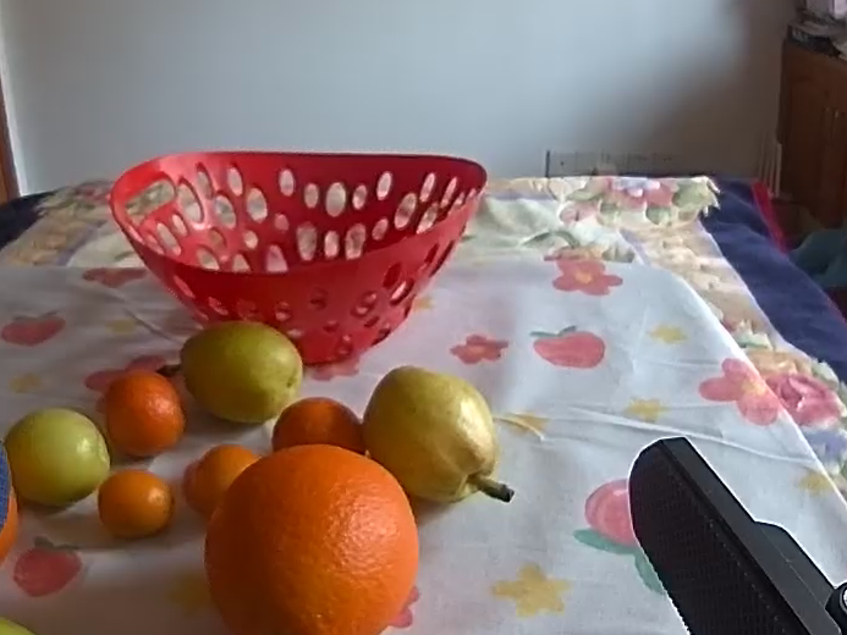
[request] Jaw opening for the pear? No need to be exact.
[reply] Approx. 61 millimetres
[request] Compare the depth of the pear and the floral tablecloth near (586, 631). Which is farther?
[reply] The pear
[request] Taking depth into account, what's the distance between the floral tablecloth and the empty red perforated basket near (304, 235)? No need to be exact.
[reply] Approx. 388 millimetres
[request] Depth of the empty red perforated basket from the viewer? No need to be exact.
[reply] Approx. 589 millimetres
